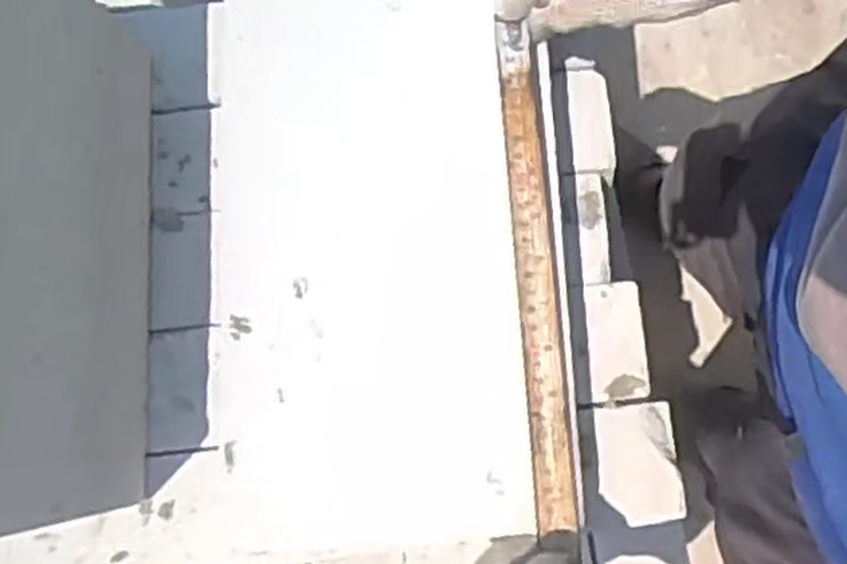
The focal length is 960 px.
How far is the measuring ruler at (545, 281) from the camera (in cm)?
54.6
